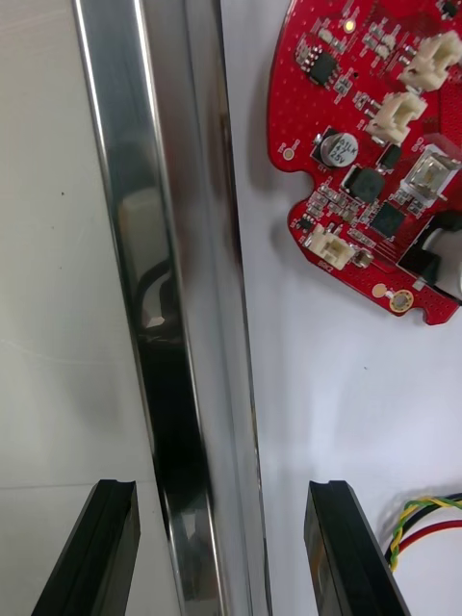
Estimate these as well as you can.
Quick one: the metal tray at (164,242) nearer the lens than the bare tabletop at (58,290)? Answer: Yes.
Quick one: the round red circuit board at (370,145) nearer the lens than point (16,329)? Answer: Yes.
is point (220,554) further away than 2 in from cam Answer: Yes.
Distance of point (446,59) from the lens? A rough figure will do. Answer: 0.07 m.
